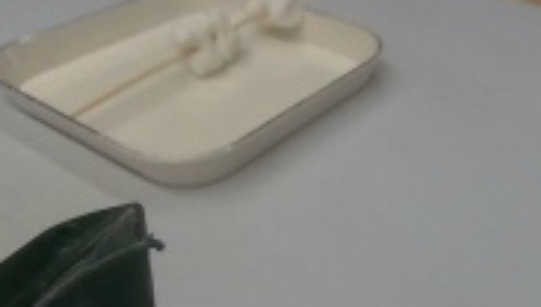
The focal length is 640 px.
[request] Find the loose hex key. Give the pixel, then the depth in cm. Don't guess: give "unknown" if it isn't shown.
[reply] unknown
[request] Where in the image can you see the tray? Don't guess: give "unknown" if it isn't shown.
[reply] (140,154)
